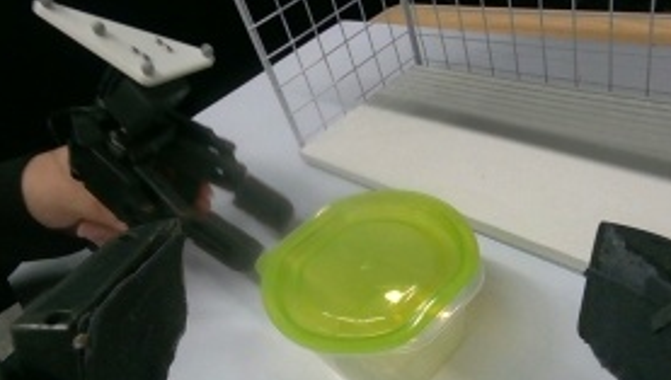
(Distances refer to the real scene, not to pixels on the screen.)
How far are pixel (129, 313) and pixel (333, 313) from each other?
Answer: around 17.0 centimeters
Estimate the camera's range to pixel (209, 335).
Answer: around 33.4 centimeters
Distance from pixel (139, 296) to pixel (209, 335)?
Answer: around 27.6 centimeters
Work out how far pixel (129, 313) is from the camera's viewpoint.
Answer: around 7.2 centimeters
